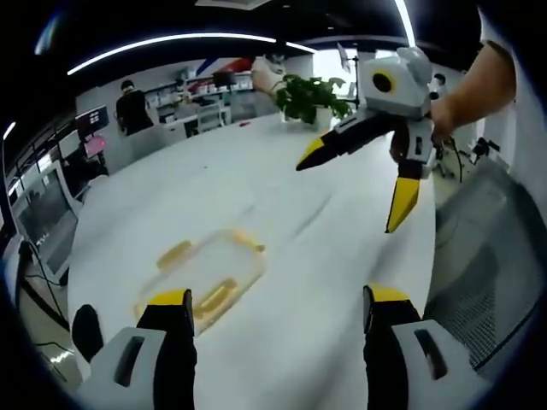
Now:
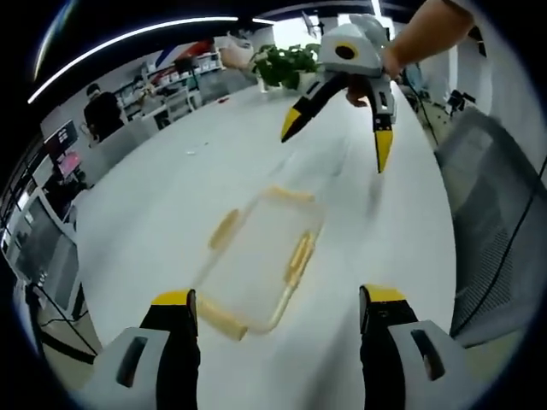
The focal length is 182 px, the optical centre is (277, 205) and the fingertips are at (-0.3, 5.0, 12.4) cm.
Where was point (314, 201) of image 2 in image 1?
[264, 251]
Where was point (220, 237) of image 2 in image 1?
[168, 260]
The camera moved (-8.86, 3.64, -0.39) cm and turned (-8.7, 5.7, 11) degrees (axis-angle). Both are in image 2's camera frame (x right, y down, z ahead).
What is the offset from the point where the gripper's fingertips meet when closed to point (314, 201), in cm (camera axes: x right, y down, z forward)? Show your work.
Match in image 1: (264, 251)
Lens distortion: small
With the camera's turn undone = (264, 251) rotated by (8.7, -5.7, -11) degrees = (253, 226)
Disparity in x = 253 - 314 = -61 px
Pixels from centre = 253 - 277 = -24 px
Depth = (focal length * move right - pixels from centre * move ahead) / disparity = (182 * (-8.86) - (-24) * (-0.39)) / (-61) = (-1612.52 - 9.36) / (-61) = -1621.88 / (-61) = 26.6 cm
Right of the camera = (x - centre x) * depth / focal length = (314 - 277) * 26.6 / 182 = 5.4 cm
Down from the camera = (y - centre y) * depth / focal length = (201 - 205) * 26.6 / 182 = -0.6 cm
From the fingertips = (right, down, depth) - fingertips = (5.4, -0.6, 26.6) - (-0.3, 5.0, 12.4) = (5.7, -5.6, 14.2) cm
Between the fingers? no
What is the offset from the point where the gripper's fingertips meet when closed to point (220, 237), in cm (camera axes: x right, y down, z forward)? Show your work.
Match in image 1: (168, 260)
Lens distortion: too large to triangulate
Depth ~ 20.8 cm
Right of the camera ~ -6.9 cm
Down from the camera ~ 3.7 cm
From the fingertips = (right, down, depth) - fingertips = (-6.9, 3.7, 20.8) - (-0.3, 5.0, 12.4) = (-6.6, -1.3, 8.4) cm
Between the fingers? no
